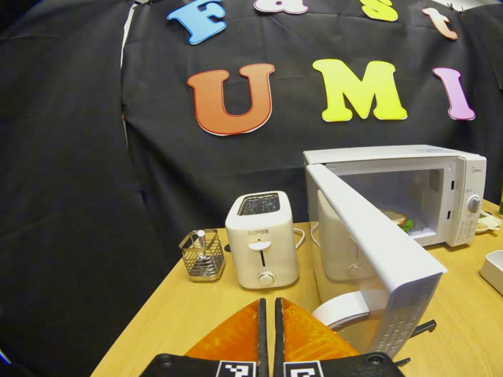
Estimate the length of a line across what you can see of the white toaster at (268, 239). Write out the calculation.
Physical span ≈ 10.8 cm
Endpoints: (230, 245), (294, 236)
Apparent span = √((294 - 230)² + (245 - 236)²) = 65 px
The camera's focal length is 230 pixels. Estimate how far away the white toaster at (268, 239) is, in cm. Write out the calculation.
Distance from the camera = focal length · physical span / apparent span = 230 · 10.8 / 65 = 38.2 cm
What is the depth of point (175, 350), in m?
0.244
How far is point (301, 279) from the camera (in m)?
0.422
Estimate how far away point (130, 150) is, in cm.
63.9
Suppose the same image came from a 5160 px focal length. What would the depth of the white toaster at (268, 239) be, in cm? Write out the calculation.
Distance from the camera = focal length · physical span / apparent span = 5160 · 10.8 / 65 = 857.4 cm
